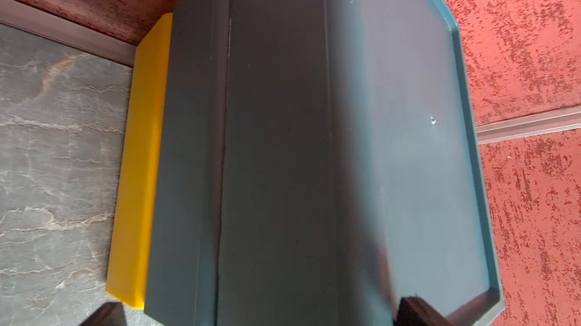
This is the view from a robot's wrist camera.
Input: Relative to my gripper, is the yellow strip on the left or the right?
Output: left
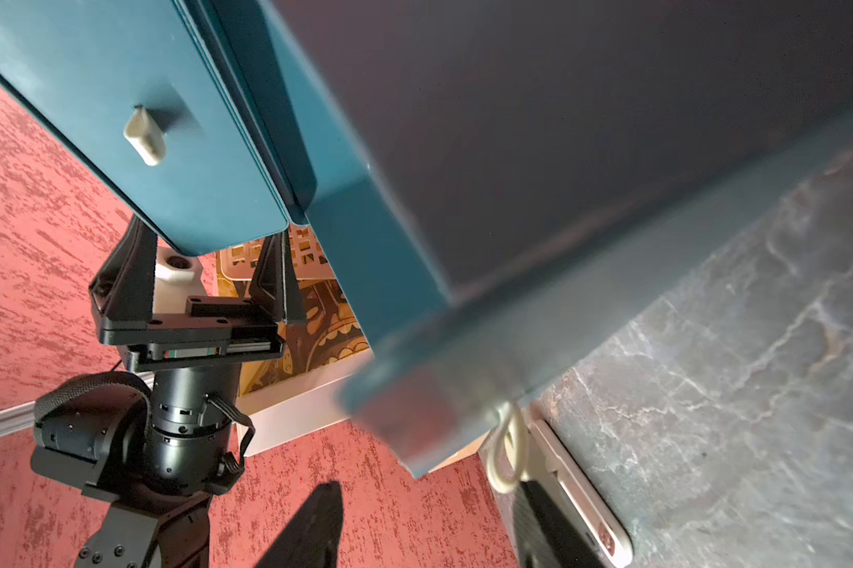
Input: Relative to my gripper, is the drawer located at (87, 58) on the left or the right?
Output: left
